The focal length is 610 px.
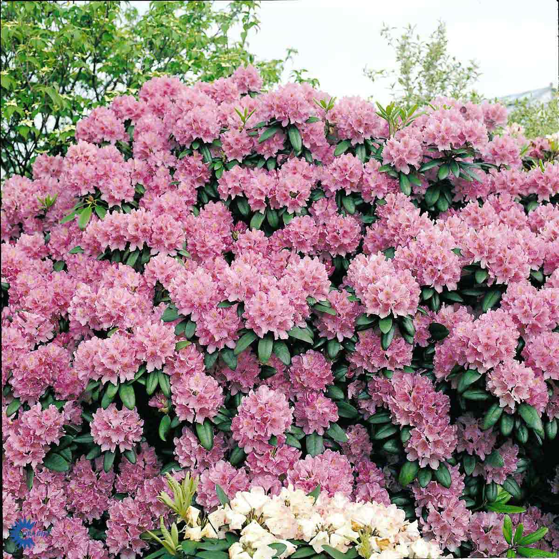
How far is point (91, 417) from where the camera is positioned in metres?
2.43

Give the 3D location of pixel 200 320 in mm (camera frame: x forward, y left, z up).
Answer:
(2258, 293, -153)

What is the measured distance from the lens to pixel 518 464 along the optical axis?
7.52 feet

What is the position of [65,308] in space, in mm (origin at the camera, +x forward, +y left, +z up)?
(2758, 970, -130)

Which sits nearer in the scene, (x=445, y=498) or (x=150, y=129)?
(x=445, y=498)

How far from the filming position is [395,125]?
2861 millimetres

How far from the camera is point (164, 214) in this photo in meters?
2.65

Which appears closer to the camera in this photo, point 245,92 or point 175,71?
point 245,92

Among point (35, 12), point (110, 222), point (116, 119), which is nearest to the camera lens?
point (110, 222)

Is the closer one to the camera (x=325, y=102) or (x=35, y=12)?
(x=325, y=102)

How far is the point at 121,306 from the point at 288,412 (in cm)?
75

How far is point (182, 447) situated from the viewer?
7.40 feet

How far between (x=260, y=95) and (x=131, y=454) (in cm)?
206

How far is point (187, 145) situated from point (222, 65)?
2.13 metres

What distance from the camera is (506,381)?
6.72 ft

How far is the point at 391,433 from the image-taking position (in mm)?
2254

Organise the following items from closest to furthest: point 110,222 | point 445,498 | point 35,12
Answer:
1. point 445,498
2. point 110,222
3. point 35,12

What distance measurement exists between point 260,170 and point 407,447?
1.38m

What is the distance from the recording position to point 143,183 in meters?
2.97

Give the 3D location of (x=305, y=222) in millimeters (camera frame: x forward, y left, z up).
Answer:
(2646, -114, 248)

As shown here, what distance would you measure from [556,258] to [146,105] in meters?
2.19

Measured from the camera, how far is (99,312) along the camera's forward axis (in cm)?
235

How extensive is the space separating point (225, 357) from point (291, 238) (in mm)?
670
